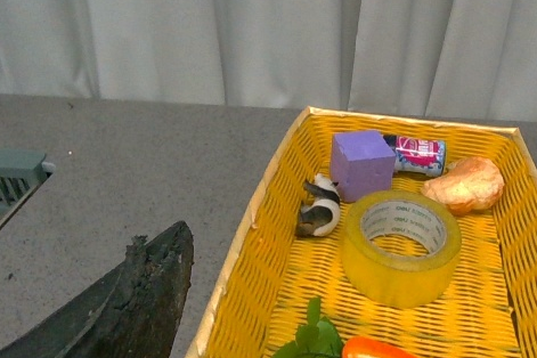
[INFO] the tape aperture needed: 10 cm
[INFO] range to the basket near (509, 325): 40 cm
